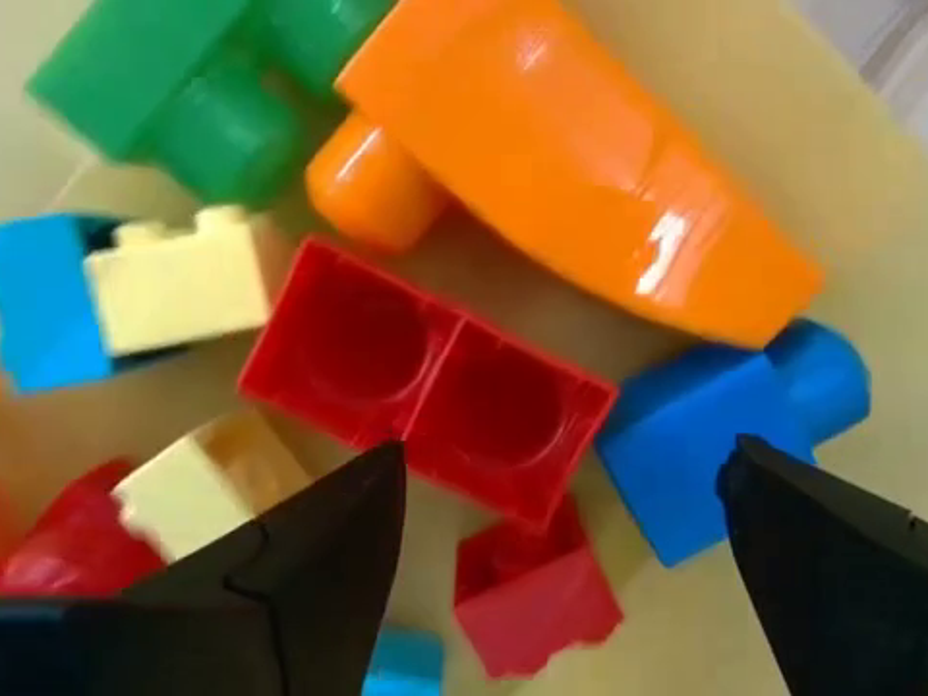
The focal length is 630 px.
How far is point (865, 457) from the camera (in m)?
0.164
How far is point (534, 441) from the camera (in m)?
0.131
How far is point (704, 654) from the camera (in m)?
0.171
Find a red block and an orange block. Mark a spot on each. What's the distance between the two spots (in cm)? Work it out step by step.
Red block: pixel (377, 364), depth ~ 13.3 cm
Orange block: pixel (486, 80), depth ~ 11.5 cm
Offset across the image ~ 5.8 cm
Depth offset = 13.3 - 11.5 = 1.8 cm
Distance = sqrt(offset across the image**2 + depth offset**2) = sqrt(5.8**2 + 1.8**2) = 6.1 cm
